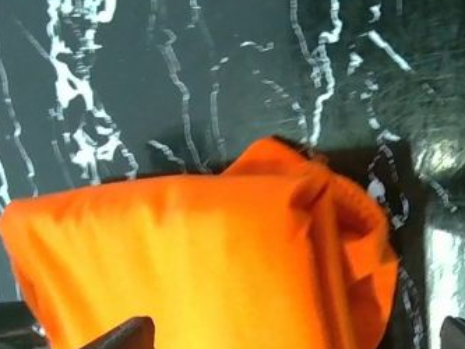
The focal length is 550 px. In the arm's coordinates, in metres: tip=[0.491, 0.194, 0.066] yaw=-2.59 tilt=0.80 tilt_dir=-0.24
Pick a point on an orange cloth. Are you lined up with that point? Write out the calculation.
Orange cloth: pixel (260, 265)
Spot straight below the gripper: (339, 301)
Offset right in the image: about -0.023 m
Offset up in the image: about 0.010 m
Image right, in the arm's axes = (cos(yaw), sin(yaw)) = (cos(-2.59), sin(-2.59)) = (-0.852, -0.524)
Image up, in the arm's axes = (-sin(yaw), cos(yaw)) = (0.524, -0.852)
Move = offset right * image right + offset up * image up = -0.023 * (-0.852, -0.524) + 0.010 * (0.524, -0.852) = (0.025, 0.004) m
Target = tip + move = (0.491, 0.194) + (0.025, 0.004) = (0.516, 0.198) m
Distance to move = sqrt(0.025^2 + 0.004^2) = 0.025 m
Lined up (within 0.02 m)? 0.025 >= 0.02, so no
